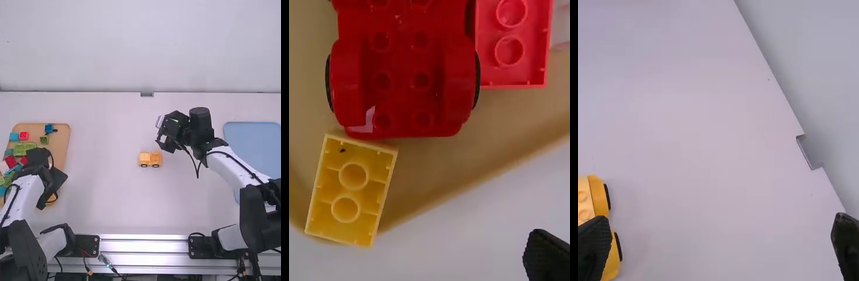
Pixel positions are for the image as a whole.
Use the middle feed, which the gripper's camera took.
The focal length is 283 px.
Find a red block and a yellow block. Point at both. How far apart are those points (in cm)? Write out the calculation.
Red block: at (511, 34), depth ≈ 11.5 cm
Yellow block: at (347, 191), depth ≈ 13.0 cm
Gap across the image ≈ 9.7 cm
Depth gap = 13.0 − 11.5 = 1.5 cm
Straight-line distance = √(gap across the image² + depth gap²) = √(9.7² + 1.5²) = 9.8 cm
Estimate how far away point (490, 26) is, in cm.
11.6
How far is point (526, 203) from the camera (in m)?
0.149
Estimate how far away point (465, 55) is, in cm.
10.4
